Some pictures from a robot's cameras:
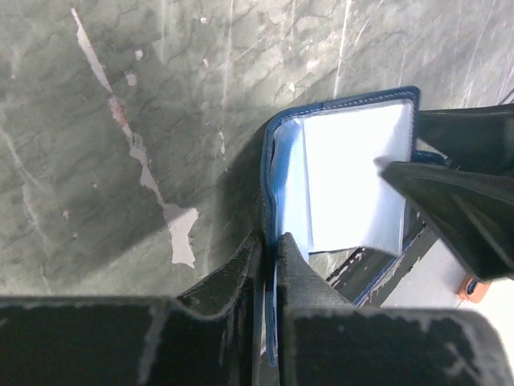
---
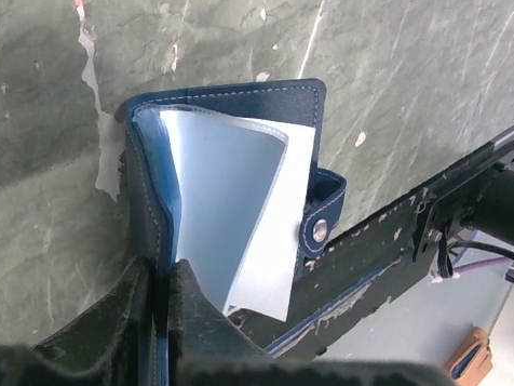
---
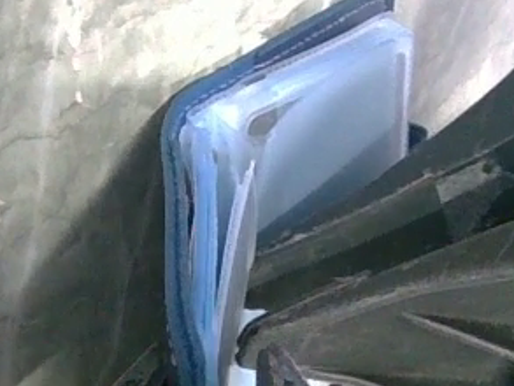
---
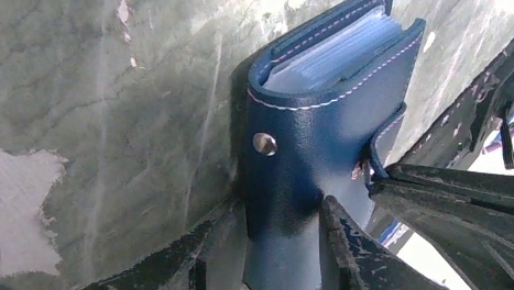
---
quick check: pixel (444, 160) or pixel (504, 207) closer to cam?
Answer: pixel (504, 207)
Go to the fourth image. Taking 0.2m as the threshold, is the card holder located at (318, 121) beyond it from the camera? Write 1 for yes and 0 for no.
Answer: 0
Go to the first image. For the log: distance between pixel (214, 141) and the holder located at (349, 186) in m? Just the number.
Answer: 0.083
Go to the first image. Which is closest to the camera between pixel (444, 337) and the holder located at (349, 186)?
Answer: pixel (444, 337)
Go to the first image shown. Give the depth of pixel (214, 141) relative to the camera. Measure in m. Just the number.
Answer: 0.158
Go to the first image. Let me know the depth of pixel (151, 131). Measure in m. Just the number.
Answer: 0.137
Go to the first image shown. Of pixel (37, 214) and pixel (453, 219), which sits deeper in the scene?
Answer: pixel (453, 219)
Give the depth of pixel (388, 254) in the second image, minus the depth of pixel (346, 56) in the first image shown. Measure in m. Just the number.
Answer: 0.222
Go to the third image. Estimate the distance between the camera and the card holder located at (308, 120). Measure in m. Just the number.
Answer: 0.177
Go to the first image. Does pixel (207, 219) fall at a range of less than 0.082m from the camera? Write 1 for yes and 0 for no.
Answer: 0
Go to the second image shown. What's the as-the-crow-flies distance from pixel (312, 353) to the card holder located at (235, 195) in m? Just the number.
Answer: 0.269
